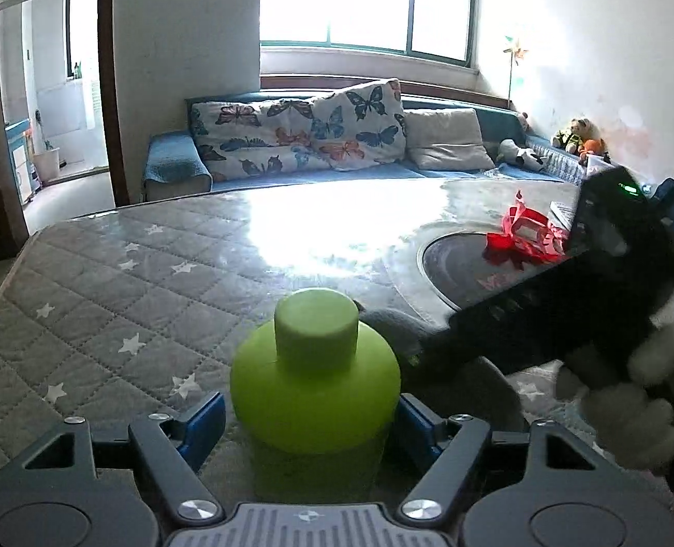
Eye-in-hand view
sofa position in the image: <309, 149>
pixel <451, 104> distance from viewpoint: 2.095 m
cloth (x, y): <480, 387>
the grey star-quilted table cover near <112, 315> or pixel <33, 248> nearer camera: The grey star-quilted table cover near <112, 315>
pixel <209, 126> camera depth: 1.484 m
